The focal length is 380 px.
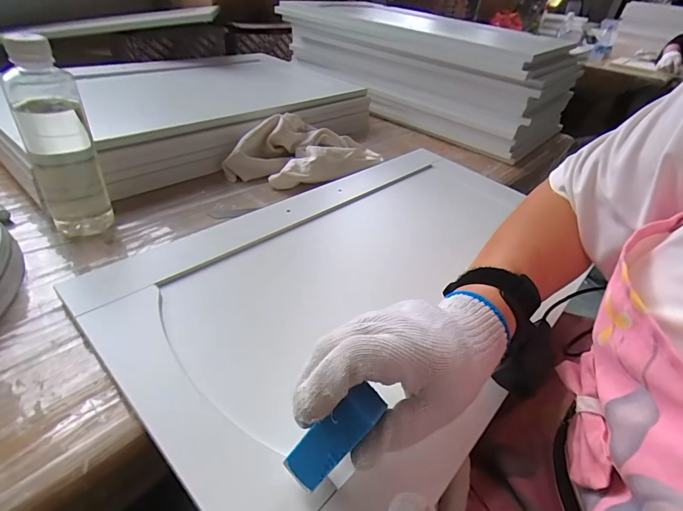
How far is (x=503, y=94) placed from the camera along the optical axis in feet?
2.209

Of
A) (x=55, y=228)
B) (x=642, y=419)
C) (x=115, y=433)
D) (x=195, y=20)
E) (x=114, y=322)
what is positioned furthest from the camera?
(x=195, y=20)

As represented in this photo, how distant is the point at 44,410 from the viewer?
0.264 m

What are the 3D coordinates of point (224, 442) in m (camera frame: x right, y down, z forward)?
(-0.078, 0.125, 0.253)

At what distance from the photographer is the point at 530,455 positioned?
13.38 inches

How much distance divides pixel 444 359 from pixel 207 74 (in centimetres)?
78.8

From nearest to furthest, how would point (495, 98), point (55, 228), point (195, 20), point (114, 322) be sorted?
1. point (114, 322)
2. point (55, 228)
3. point (495, 98)
4. point (195, 20)

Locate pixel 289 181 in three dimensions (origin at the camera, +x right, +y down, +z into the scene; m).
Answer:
(-0.075, -0.107, 0.550)

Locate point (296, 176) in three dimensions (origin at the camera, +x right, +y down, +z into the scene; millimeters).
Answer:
(-65, -115, 549)

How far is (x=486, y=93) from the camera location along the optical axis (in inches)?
27.37

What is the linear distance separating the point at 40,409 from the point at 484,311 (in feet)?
1.036

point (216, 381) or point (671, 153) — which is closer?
point (671, 153)

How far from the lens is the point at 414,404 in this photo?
0.734ft

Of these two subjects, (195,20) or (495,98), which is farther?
(195,20)

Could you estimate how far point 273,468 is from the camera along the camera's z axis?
0.244 m

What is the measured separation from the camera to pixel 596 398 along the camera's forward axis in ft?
0.810

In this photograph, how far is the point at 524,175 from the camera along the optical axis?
2.355ft

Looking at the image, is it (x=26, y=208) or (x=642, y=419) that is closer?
(x=642, y=419)

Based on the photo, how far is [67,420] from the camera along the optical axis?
26.1 centimetres

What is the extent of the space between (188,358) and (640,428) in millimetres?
292

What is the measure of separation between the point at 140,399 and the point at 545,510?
316mm

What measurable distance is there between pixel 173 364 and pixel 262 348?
0.075m

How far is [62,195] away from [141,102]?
0.445 meters
